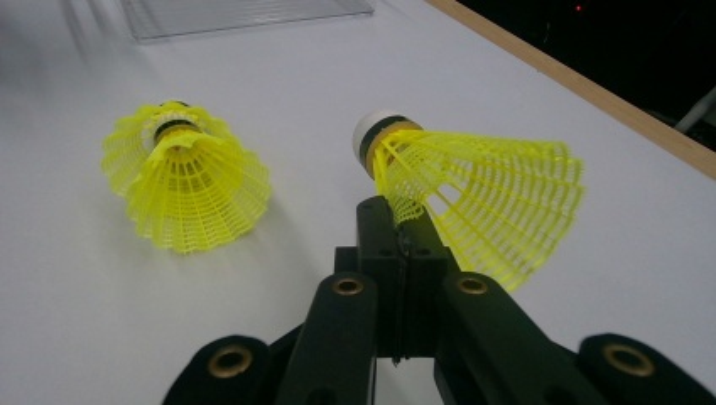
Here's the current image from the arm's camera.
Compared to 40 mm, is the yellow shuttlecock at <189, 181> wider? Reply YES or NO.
YES
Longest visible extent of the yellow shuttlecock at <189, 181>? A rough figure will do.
87 mm
